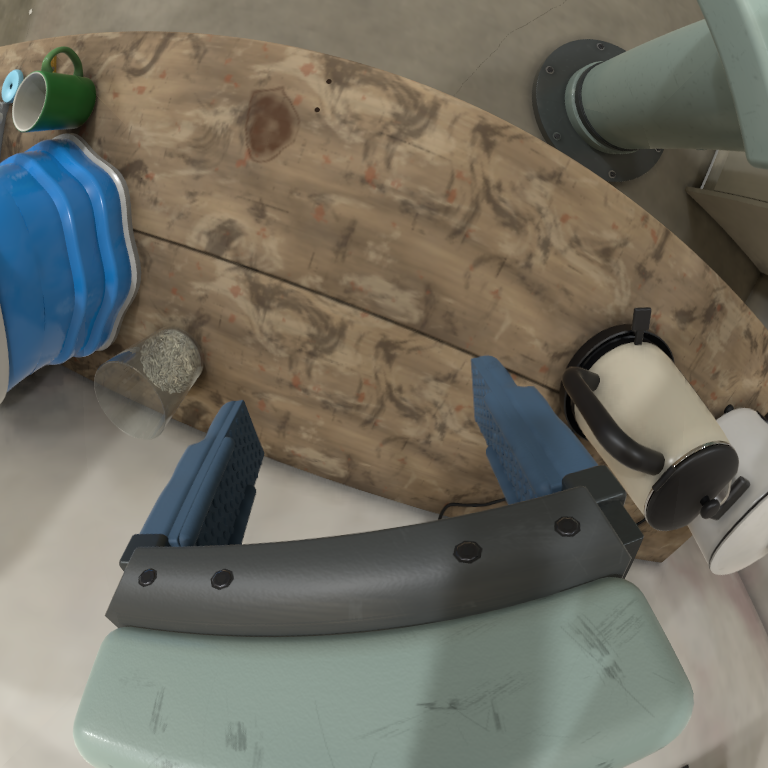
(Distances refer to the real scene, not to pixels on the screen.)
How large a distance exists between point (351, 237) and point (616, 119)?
80.1 cm

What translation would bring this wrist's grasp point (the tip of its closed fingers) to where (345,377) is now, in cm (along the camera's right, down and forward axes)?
(-4.1, -1.9, 34.1)

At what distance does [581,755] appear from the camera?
24 mm

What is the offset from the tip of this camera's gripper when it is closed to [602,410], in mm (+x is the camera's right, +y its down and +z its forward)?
(211, 14, 161)

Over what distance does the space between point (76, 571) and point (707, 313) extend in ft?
2.876

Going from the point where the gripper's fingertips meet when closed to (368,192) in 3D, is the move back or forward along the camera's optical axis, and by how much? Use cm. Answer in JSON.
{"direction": "forward", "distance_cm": 22.2}

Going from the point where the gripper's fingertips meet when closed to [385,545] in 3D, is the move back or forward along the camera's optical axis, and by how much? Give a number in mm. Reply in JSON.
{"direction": "back", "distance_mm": 91}

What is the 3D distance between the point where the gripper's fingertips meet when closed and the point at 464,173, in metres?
0.324

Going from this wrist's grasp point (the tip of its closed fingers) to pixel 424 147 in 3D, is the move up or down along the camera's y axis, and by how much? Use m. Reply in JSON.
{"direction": "up", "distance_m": 0.257}

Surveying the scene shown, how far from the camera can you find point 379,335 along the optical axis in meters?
0.461

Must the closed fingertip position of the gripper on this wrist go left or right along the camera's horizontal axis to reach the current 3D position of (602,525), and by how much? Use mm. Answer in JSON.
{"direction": "right", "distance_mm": 46}

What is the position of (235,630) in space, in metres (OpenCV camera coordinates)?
(-0.024, 0.039, 0.049)

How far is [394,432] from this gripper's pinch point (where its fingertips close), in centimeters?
38.6

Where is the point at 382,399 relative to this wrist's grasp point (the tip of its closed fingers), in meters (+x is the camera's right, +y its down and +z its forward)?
(0.007, 0.010, 0.354)

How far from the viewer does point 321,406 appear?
52.0 cm

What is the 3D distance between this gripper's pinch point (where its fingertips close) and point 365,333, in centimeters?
31.6

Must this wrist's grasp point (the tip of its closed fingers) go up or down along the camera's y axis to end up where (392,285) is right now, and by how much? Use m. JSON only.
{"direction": "up", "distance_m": 0.123}

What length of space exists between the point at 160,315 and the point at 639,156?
1337 millimetres

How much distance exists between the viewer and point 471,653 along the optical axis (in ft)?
0.133

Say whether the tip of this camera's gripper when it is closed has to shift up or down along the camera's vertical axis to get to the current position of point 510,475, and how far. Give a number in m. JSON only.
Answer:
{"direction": "down", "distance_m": 0.018}
